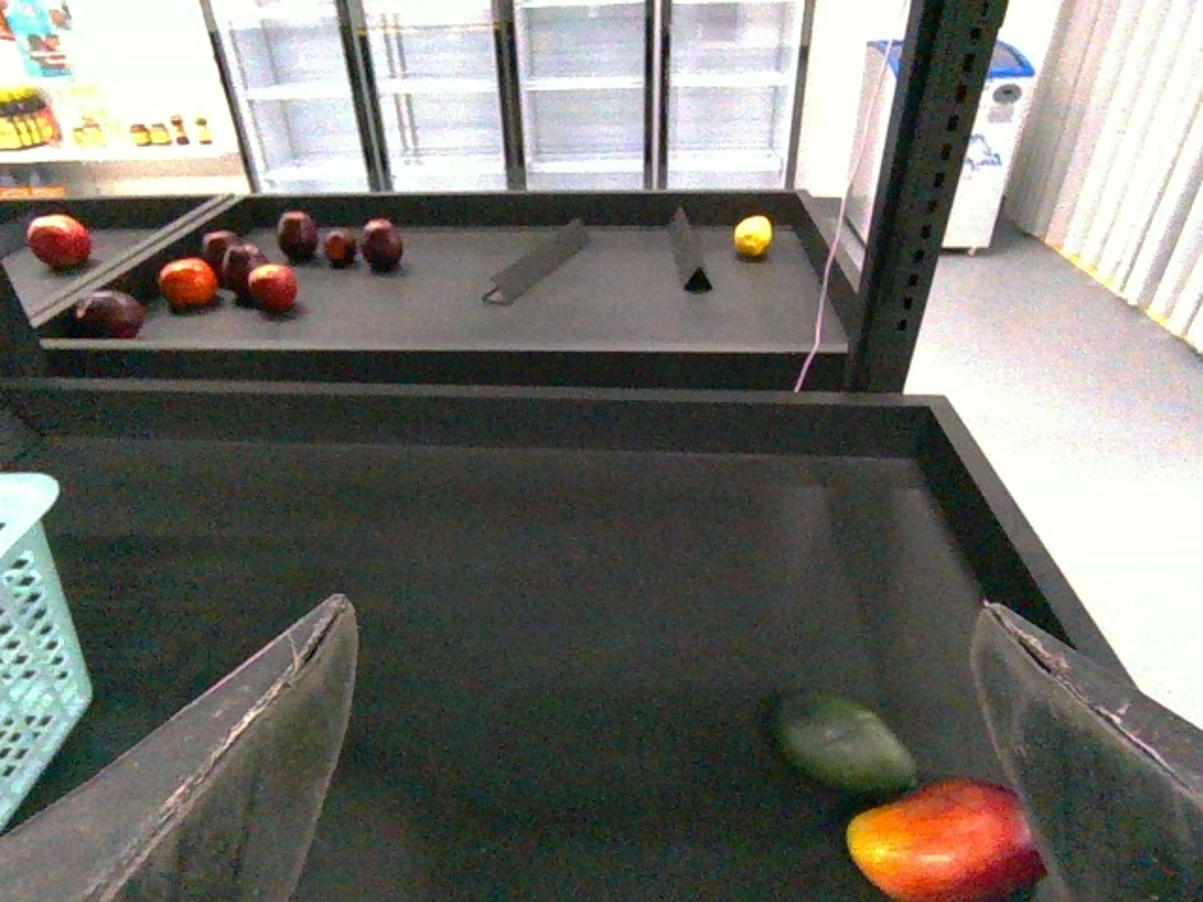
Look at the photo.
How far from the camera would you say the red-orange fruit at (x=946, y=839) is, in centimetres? Roughly 42.9 centimetres.
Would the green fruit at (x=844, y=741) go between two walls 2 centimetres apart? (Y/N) N
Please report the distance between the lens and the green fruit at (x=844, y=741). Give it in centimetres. It's about 48.8 centimetres away.
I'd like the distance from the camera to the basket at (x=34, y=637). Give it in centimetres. 50.2 centimetres, roughly.
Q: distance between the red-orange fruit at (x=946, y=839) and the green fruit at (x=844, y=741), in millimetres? Estimated: 79 millimetres.
